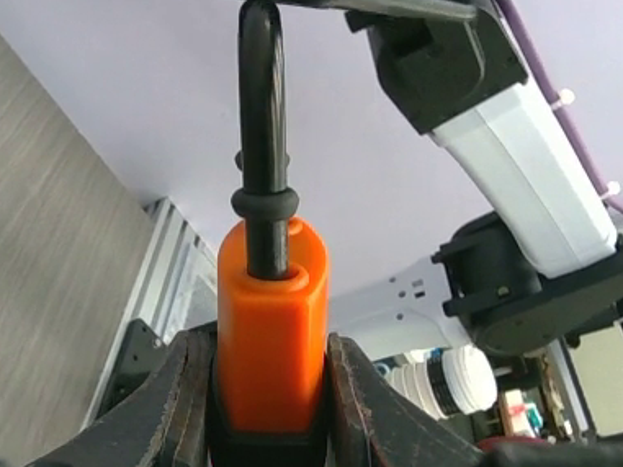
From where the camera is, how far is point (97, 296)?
0.647 meters

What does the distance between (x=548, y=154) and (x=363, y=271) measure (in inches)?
22.57

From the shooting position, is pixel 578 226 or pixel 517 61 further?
pixel 578 226

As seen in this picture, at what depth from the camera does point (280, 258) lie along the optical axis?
105mm

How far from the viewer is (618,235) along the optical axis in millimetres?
426

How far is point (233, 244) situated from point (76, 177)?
62.5cm

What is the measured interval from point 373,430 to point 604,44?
71.3 cm

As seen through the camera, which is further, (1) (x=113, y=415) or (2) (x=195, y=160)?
(2) (x=195, y=160)

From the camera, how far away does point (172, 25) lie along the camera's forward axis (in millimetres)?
698

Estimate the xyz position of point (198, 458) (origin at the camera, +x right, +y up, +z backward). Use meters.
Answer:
(-0.017, -0.034, -0.096)

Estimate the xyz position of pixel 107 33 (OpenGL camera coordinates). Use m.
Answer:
(-0.225, 0.219, -0.703)

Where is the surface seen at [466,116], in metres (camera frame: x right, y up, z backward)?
(0.080, 0.060, -0.337)

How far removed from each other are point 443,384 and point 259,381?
0.804 metres

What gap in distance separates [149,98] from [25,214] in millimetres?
230

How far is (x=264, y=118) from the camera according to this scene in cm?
10.0

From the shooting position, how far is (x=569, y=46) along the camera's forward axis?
0.694m

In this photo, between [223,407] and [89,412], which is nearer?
[223,407]

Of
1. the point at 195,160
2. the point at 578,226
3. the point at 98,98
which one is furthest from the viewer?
the point at 195,160

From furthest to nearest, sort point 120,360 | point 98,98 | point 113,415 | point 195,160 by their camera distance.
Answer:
point 195,160, point 98,98, point 120,360, point 113,415

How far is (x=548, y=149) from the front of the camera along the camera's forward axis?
0.358 m

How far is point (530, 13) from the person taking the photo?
67.1 centimetres

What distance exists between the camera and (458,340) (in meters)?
0.493

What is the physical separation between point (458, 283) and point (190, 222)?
0.491 meters
